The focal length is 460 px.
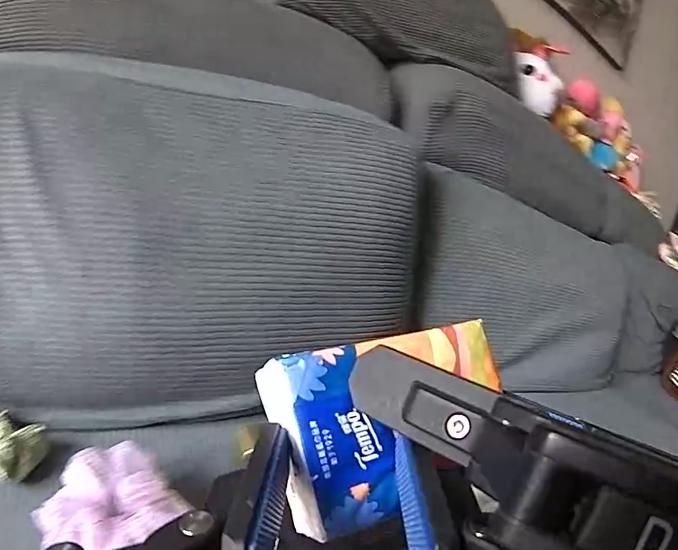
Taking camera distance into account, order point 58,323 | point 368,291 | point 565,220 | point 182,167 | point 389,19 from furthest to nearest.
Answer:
point 565,220 → point 389,19 → point 368,291 → point 182,167 → point 58,323

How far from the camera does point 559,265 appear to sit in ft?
2.411

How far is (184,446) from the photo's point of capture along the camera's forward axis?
14.94 inches

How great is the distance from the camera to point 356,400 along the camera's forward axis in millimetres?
105

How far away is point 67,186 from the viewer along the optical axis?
331mm

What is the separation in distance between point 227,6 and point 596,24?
1146mm

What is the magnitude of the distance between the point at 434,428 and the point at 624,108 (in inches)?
64.68

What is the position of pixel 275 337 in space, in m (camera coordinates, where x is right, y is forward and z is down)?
(-0.061, 0.436, 0.060)

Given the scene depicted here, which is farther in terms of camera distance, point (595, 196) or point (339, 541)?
point (595, 196)

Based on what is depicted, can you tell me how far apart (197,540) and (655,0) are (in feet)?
6.486

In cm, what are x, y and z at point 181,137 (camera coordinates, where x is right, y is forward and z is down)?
(-14.3, 38.8, -12.8)

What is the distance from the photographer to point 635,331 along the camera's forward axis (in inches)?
39.16

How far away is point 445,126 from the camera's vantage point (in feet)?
2.317

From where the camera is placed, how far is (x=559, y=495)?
0.155ft

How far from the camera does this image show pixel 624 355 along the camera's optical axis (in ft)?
3.295

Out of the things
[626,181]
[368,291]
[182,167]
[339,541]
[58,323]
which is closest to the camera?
[339,541]

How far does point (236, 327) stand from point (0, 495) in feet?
0.856

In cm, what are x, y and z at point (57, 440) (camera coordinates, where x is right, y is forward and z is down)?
(-25.3, 33.1, 14.0)

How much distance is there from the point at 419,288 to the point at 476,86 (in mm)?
403

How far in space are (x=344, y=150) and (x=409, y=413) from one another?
0.414 m

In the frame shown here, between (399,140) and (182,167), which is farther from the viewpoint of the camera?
(399,140)

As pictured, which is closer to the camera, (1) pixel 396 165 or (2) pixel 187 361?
(2) pixel 187 361

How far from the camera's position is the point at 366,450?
0.381 feet
